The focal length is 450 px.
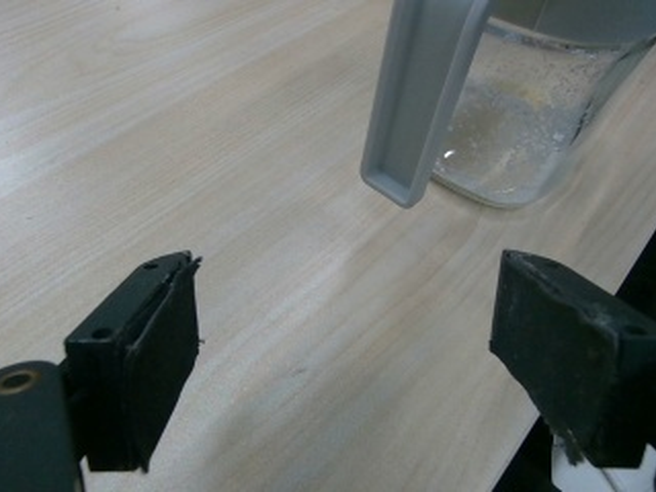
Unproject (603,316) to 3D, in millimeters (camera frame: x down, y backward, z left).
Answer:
(11, -70, -43)

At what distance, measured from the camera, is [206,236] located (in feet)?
0.54

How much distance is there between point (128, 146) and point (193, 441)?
5.00 inches

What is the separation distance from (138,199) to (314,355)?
3.67 inches

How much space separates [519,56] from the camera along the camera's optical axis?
0.13 m

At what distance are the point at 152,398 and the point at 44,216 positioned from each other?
12.6 cm

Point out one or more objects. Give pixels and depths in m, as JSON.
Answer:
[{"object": "jar", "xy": [534, 113], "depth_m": 0.141}]

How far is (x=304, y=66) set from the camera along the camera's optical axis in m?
0.23

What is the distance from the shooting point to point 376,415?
13.0cm

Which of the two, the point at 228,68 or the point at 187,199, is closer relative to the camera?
the point at 187,199

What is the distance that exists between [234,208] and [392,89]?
0.08 meters

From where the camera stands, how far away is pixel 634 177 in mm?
191

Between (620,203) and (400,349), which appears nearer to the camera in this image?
(400,349)

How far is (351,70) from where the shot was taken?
227 millimetres

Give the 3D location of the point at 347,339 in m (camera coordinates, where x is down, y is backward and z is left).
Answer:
(0.030, -0.143, -0.006)

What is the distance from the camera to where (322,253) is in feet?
0.53

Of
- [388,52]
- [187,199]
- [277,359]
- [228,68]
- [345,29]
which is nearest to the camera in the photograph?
[388,52]

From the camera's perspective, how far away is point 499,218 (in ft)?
0.57
